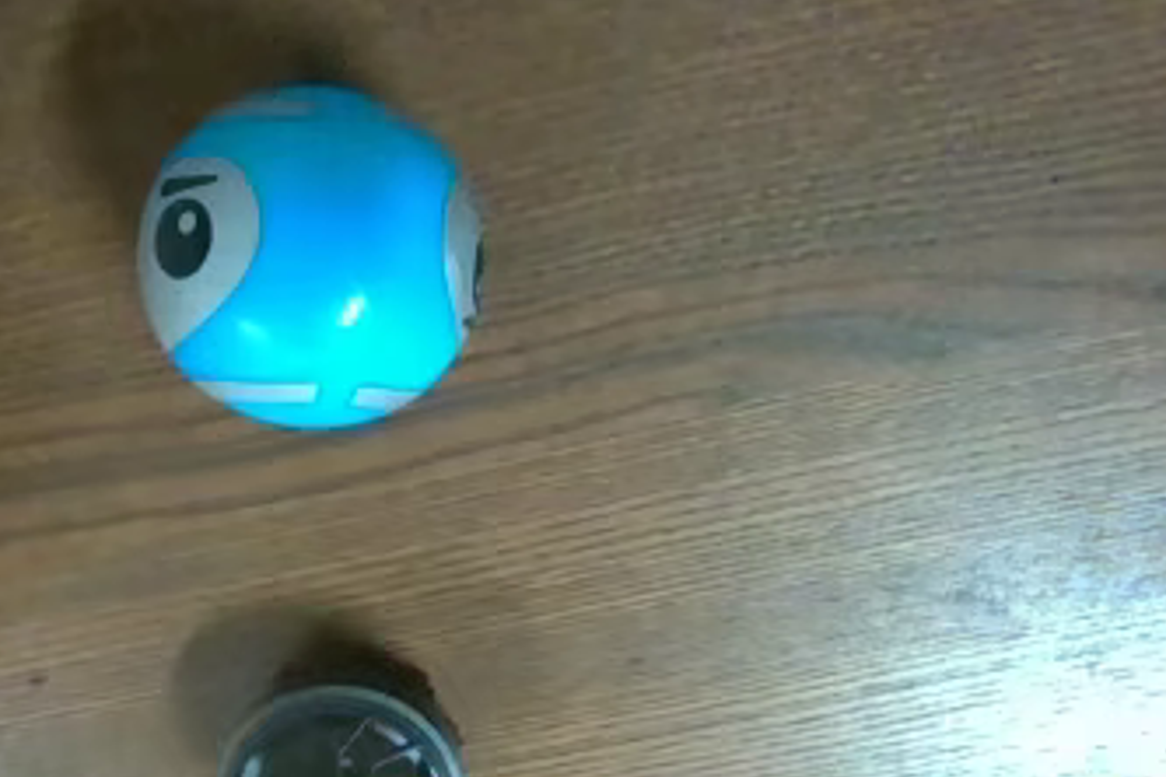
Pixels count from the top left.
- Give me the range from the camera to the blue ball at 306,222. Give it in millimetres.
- Looks like 178 mm.
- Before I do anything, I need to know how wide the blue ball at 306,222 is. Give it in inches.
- Around 2.2 in, I'd say.
